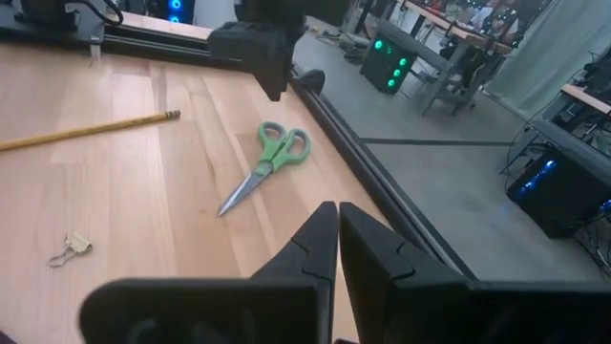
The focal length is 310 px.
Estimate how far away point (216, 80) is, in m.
0.503
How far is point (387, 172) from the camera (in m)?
2.048
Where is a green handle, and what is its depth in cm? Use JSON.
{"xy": [284, 158], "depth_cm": 39.0}
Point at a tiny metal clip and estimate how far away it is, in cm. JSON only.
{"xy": [77, 247], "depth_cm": 23.0}
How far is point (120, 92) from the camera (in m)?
0.394
